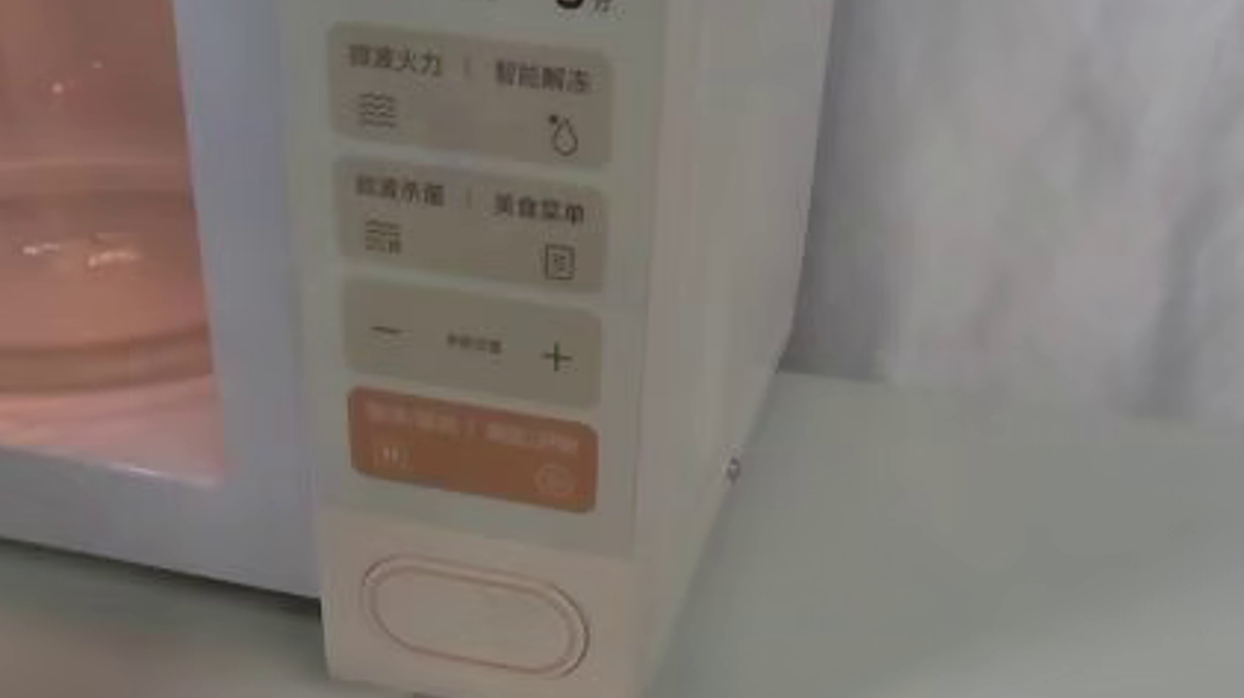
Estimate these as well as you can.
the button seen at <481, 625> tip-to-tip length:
5.7 centimetres
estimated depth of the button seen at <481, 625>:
28.0 centimetres
